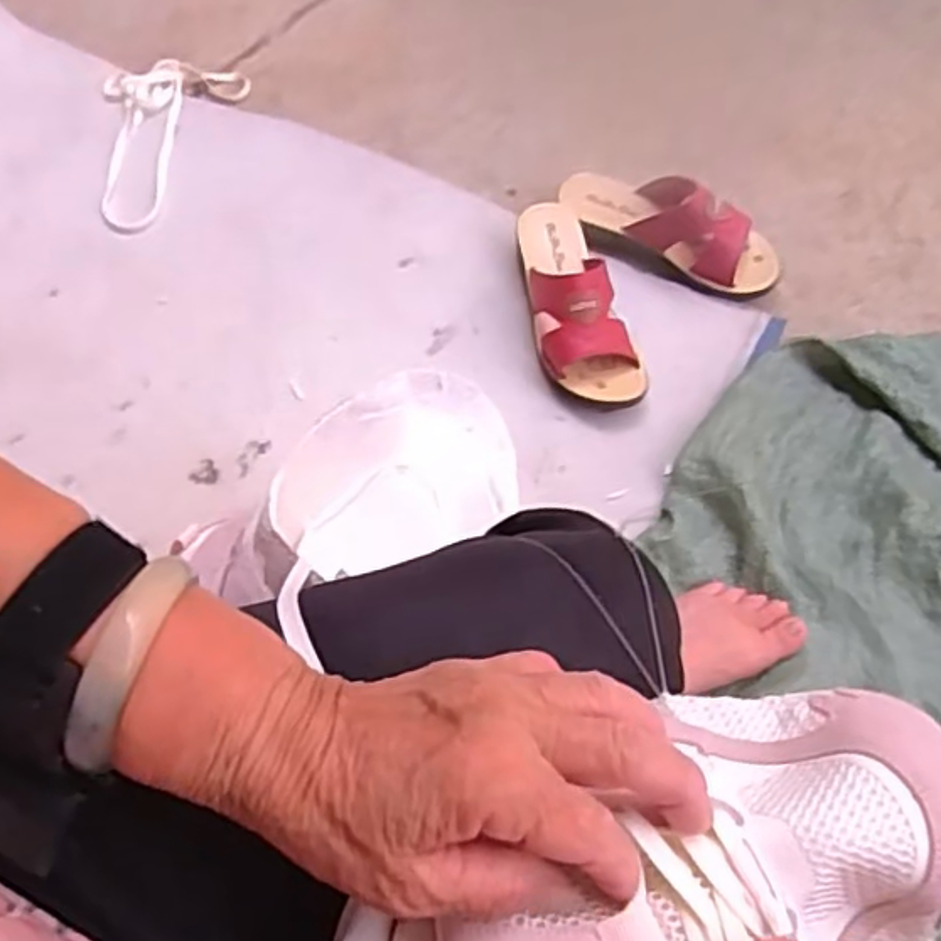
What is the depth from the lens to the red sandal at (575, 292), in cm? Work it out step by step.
Edges: (535, 204), (609, 406)
Actual span across the line of sight ≈ 20.4 cm
Span in pixels = √((609 − 535)² + (406 − 204)²) = 215 px
Focal length ≈ 940 px
Distance from the camera = focal length × actual span ÷ span in pixels = 940 × 20.4 ÷ 215 = 89.2 cm
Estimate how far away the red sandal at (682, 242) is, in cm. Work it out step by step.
Edges: (572, 174), (776, 284)
Actual span across the line of sight ≈ 23.2 cm
Span in pixels = √((776 − 572)² + (284 − 174)²) = 232 px
Distance from the camera = focal length × actual span ÷ span in pixels = 940 × 23.2 ÷ 232 = 94.0 cm
